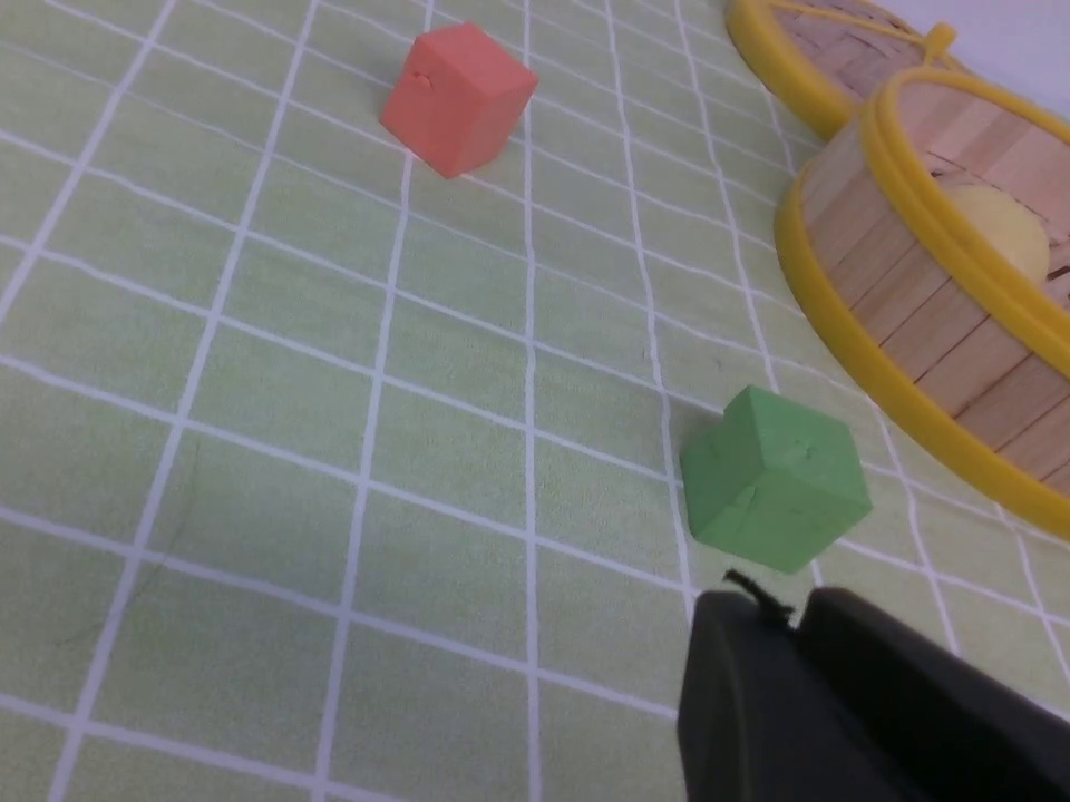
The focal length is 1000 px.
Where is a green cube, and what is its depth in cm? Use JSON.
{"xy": [777, 491], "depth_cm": 27.7}
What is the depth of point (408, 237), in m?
0.335
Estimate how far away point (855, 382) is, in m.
0.389
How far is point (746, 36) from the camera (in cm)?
57.3
